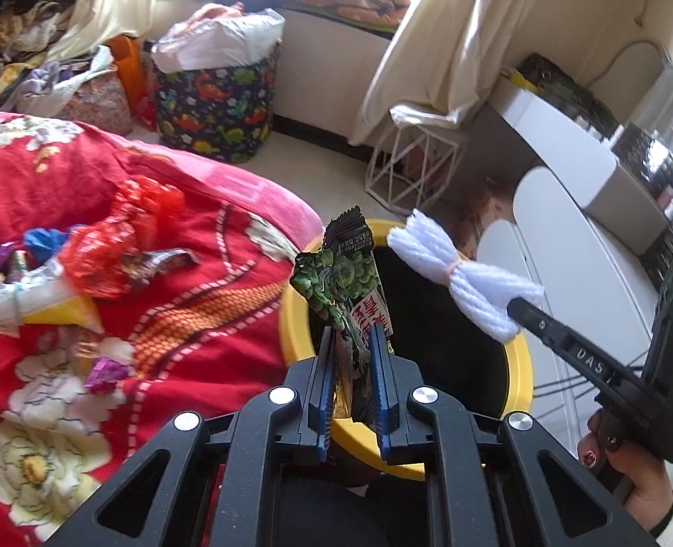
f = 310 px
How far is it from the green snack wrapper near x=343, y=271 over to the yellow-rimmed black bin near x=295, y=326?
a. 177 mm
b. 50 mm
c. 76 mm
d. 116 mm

d.

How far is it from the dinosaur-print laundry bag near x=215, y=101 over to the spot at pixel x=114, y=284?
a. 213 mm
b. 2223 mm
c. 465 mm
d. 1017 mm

d.

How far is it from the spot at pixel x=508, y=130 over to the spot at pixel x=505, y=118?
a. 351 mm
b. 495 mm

a.

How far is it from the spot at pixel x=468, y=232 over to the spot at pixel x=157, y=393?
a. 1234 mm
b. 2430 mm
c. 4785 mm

a.

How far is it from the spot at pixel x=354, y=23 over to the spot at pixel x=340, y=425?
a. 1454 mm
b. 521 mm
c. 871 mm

a.

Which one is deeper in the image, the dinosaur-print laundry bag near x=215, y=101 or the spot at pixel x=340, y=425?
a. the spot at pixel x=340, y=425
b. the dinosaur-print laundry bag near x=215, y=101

b.

